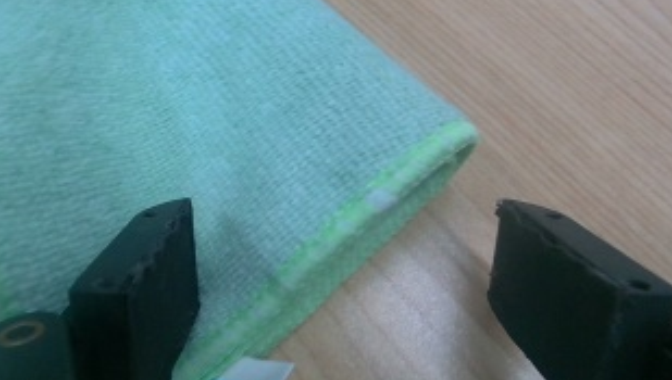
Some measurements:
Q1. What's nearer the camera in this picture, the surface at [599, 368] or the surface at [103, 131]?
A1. The surface at [599, 368]

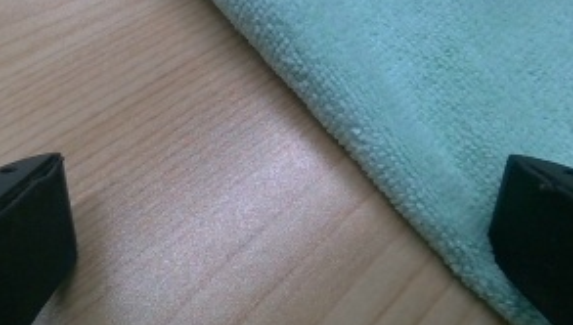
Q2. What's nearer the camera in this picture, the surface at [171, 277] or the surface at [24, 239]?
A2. The surface at [24, 239]

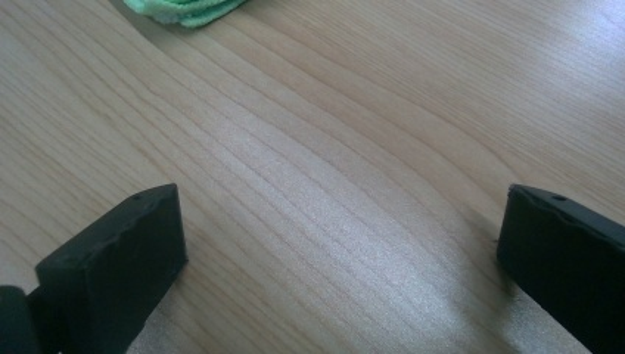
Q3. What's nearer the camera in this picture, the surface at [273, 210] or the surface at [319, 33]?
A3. The surface at [273, 210]

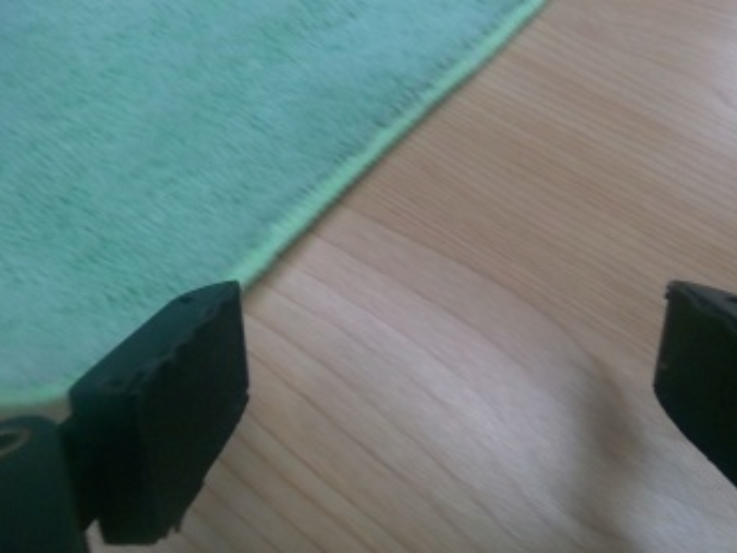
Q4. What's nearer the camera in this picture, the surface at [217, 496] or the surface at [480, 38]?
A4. The surface at [217, 496]

